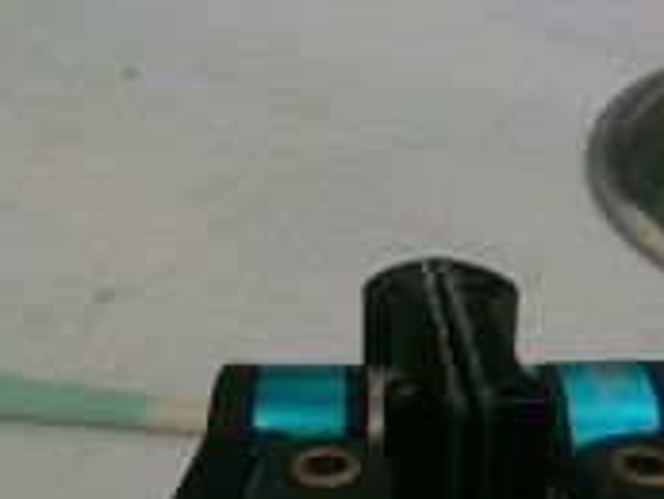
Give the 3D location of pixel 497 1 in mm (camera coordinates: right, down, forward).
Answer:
(74, -111, 380)

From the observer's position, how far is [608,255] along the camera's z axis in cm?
24.6

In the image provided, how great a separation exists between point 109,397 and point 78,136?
0.474 ft

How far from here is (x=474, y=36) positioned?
1.176 feet

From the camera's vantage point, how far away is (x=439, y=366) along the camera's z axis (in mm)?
81

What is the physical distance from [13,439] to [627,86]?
243mm

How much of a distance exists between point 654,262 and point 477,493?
0.602ft

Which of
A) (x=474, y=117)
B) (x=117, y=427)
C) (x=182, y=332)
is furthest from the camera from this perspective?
(x=474, y=117)

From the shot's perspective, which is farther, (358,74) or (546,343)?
(358,74)

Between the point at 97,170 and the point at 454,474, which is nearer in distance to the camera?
the point at 454,474

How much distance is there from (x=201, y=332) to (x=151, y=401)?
0.027 m

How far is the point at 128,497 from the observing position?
0.665ft

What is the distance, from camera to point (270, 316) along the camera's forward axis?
24.5 centimetres

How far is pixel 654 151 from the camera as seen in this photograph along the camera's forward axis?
274mm

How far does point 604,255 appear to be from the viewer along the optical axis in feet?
0.807

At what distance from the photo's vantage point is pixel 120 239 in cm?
28.2

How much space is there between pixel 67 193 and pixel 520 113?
168 millimetres

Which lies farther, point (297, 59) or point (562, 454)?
point (297, 59)

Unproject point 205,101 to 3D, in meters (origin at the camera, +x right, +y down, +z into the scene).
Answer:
(-0.052, -0.060, 0.345)

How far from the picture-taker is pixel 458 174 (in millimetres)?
285

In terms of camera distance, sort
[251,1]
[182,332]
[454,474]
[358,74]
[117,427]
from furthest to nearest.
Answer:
[251,1] > [358,74] > [182,332] > [117,427] > [454,474]

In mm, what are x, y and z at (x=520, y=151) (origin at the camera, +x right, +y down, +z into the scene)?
(65, -34, 290)
